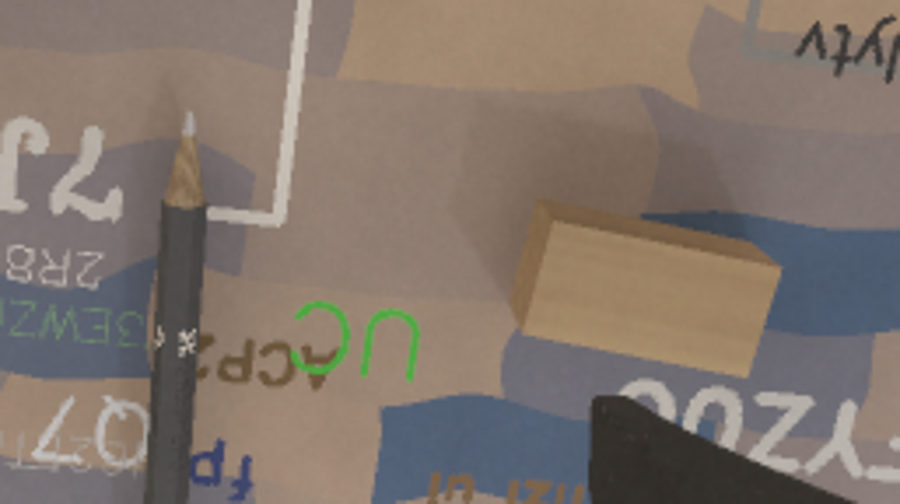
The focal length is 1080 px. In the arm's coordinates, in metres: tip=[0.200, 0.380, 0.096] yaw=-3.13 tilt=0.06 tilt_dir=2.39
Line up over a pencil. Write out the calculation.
Pencil: at (173, 404)
Where the gripper would land: (298, 217)
Error right in the picture ≈ -0.027 m
Error up in the picture ≈ -0.039 m
Picture right, in the arm's axes = (cos(yaw), sin(yaw)) = (cos(-3.13), sin(-3.13)) = (-1.000, -0.012)
Picture up, in the arm's axes = (-sin(yaw), cos(yaw)) = (0.012, -1.000)
Move = error right × picture right + error up × picture up = -0.027 × (-1.000, -0.012) + (-0.039) × (0.012, -1.000) = (0.027, 0.039) m
Goal = tip + move = (0.200, 0.380) + (0.027, 0.039) = (0.227, 0.419) m
Distance to move = √(0.027² + 0.039²) = 0.047 m
Lined up to begin with (within 0.02 m)? 0.047 ≥ 0.02, so no
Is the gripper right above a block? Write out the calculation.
Block: at (642, 288)
Where the gripper would land: (298, 217)
Error right in the picture ≈ 0.071 m
Error up in the picture ≈ -0.012 m
Picture right, in the arm's axes = (cos(yaw), sin(yaw)) = (cos(-3.13), sin(-3.13)) = (-1.000, -0.012)
Picture up, in the arm's axes = (-sin(yaw), cos(yaw)) = (0.012, -1.000)
Move = error right × picture right + error up × picture up = 0.071 × (-1.000, -0.012) + (-0.012) × (0.012, -1.000) = (-0.071, 0.011) m
Goal = tip + move = (0.200, 0.380) + (-0.071, 0.011) = (0.129, 0.391) m
Distance to move = √((-0.071)² + 0.011²) = 0.072 m
Lined up (within 0.02 m)? 0.072 ≥ 0.02, so no
